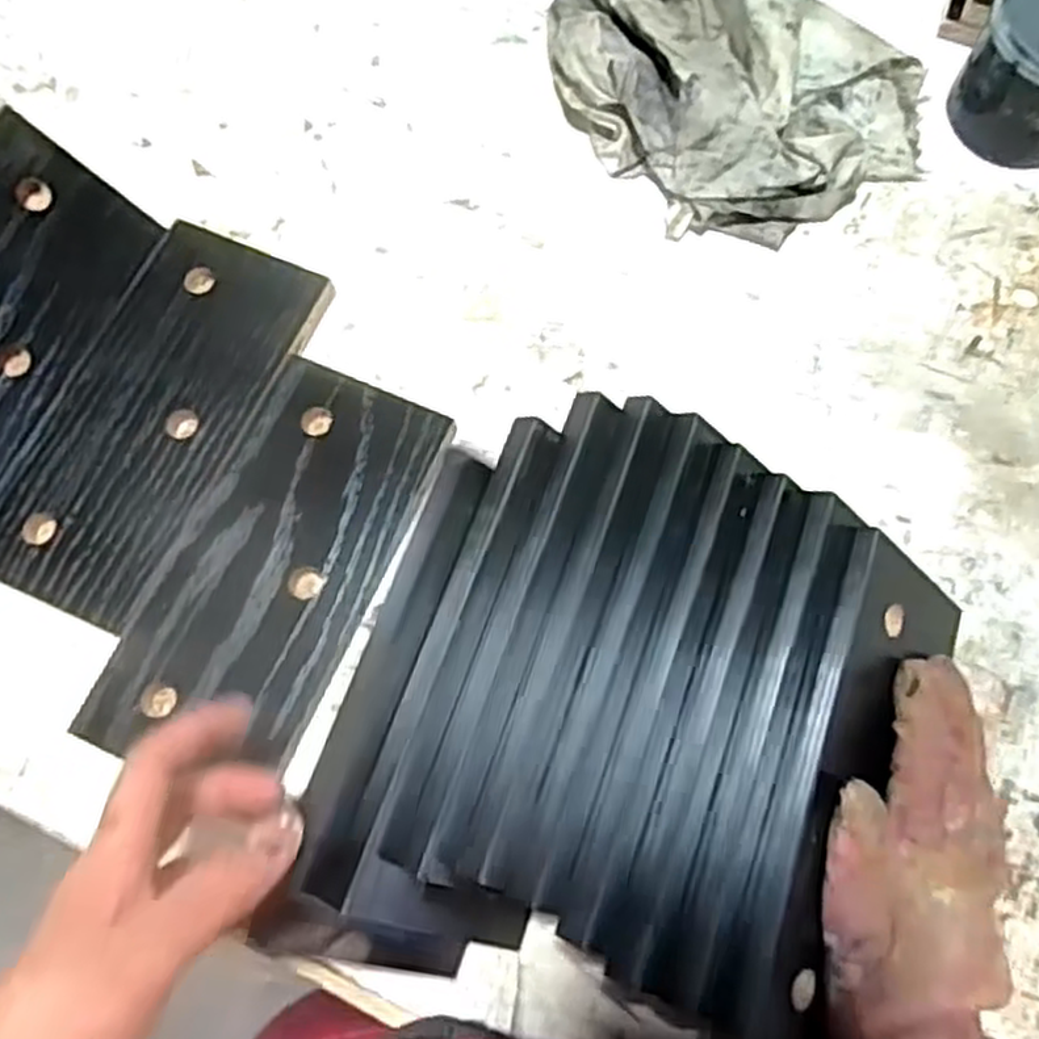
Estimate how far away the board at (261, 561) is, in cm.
43.4
